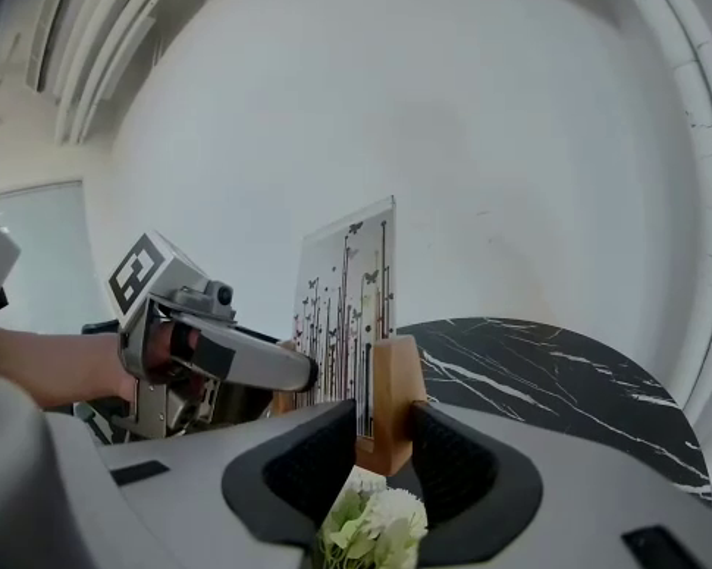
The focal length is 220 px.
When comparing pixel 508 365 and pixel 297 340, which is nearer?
pixel 297 340

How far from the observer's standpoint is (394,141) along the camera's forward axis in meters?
0.54

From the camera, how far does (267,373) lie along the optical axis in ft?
0.39

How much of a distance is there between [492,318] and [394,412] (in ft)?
1.82

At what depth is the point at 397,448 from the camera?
9.5 cm

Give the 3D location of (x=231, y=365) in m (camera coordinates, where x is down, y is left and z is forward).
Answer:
(0.045, 0.073, 0.116)

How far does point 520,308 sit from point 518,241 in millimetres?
188

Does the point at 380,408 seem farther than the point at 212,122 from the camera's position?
No

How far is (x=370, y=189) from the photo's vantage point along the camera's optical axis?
0.60m

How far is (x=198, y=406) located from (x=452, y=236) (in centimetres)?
60.1

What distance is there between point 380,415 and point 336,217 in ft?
2.05

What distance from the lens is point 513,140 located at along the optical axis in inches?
16.30

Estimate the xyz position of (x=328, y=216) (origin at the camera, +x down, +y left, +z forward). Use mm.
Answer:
(-208, 87, 670)

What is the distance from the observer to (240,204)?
2.605ft

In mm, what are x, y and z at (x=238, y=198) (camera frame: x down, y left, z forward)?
(-328, 452, 791)

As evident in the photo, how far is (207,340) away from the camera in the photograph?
120 mm

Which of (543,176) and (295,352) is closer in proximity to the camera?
(295,352)

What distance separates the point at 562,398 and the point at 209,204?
49.77 inches

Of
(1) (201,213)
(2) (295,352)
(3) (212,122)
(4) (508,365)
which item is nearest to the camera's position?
(2) (295,352)

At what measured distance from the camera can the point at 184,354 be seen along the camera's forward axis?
12.7 cm

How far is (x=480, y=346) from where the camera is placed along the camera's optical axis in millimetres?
429

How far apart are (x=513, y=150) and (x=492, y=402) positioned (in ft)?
1.87

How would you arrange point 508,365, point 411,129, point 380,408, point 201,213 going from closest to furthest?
point 380,408
point 508,365
point 411,129
point 201,213
